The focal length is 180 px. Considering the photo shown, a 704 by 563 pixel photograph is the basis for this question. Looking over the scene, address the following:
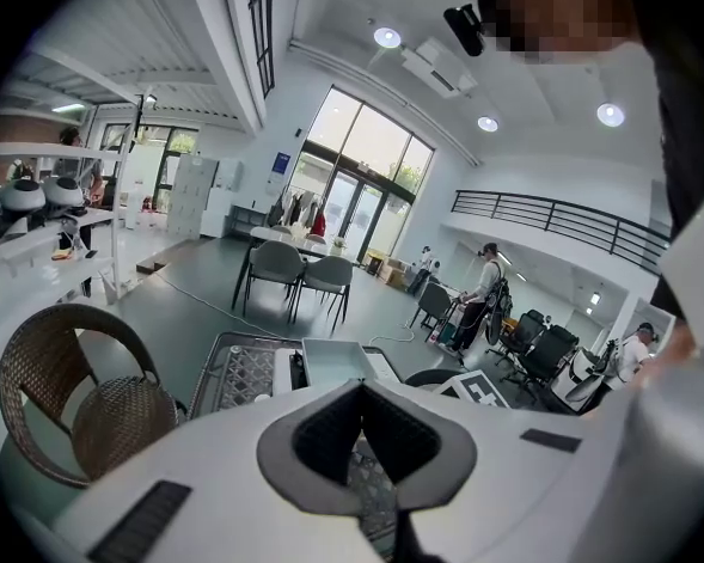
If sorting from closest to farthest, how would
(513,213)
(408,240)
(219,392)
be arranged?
(219,392) < (513,213) < (408,240)

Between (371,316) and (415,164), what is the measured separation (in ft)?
15.577

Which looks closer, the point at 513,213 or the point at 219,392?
the point at 219,392

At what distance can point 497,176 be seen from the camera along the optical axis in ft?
12.505

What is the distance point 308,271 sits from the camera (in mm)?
1623

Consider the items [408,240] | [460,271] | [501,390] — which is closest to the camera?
[501,390]

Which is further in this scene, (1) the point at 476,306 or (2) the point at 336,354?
(1) the point at 476,306

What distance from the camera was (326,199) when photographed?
14.521 feet

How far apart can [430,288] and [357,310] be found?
3.568 feet

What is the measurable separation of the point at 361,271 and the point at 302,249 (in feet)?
11.172

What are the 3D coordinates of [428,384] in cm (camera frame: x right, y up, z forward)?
(38.9, -52.5, 79.9)

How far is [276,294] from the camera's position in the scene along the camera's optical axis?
222.2cm

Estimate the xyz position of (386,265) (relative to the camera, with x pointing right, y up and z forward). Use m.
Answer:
(0.952, 0.432, 4.911)

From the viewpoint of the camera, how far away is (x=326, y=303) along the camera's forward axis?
2502 millimetres

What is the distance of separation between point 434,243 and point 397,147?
3.070 m

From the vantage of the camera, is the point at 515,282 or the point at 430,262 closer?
the point at 430,262

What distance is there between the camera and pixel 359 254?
5202mm

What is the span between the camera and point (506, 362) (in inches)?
101.12

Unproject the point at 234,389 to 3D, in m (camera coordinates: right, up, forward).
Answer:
(-0.290, -0.260, 0.360)

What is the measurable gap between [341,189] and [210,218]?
314.4 centimetres

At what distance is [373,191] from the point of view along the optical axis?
4.717 meters

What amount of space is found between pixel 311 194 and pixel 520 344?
5.246m

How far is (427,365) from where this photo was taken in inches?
73.45
